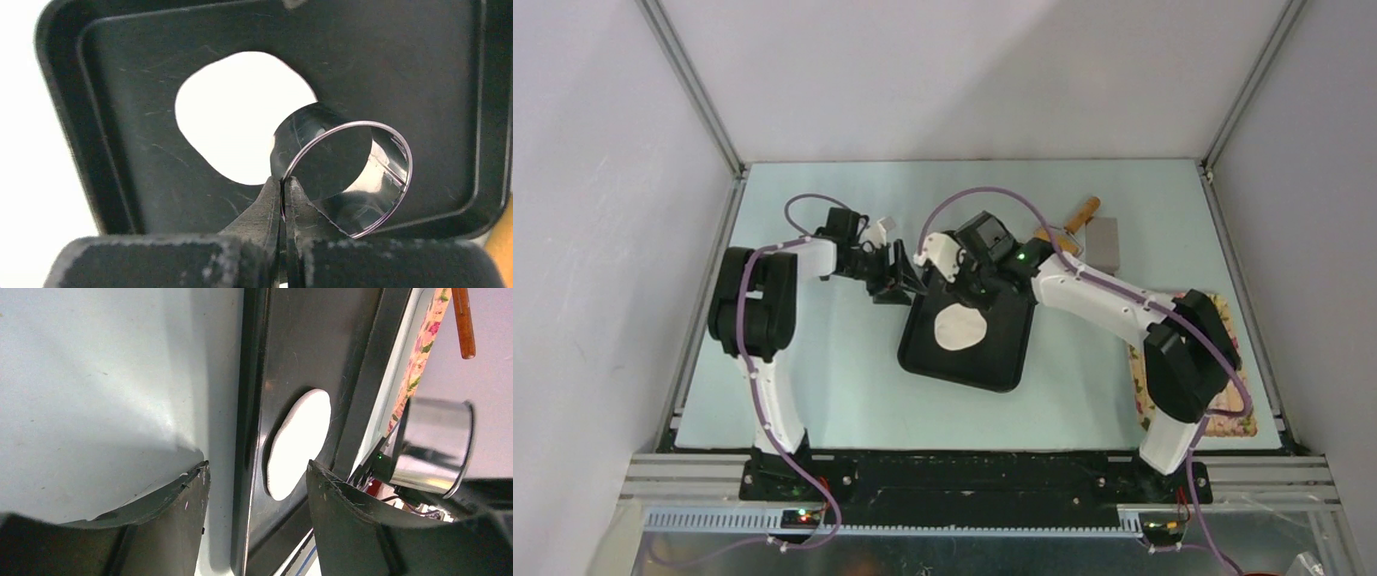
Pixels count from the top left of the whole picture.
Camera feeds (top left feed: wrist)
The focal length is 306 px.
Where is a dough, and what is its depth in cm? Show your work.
Location: (229, 117)
Edge pixels: (206, 159), (271, 56)
Size in the image = √((271 - 206)² + (159 - 56)²) = 122 px
Actual size ≈ 9.6 cm
Depth = focal length × actual size / size in the image = 306 × 9.6 / 122 = 24.1 cm
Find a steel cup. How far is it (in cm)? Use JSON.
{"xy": [343, 167], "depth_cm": 26.7}
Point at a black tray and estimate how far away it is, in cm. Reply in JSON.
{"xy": [436, 61], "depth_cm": 25.6}
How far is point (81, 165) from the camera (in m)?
0.21
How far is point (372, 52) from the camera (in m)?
0.24
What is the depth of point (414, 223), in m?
0.29
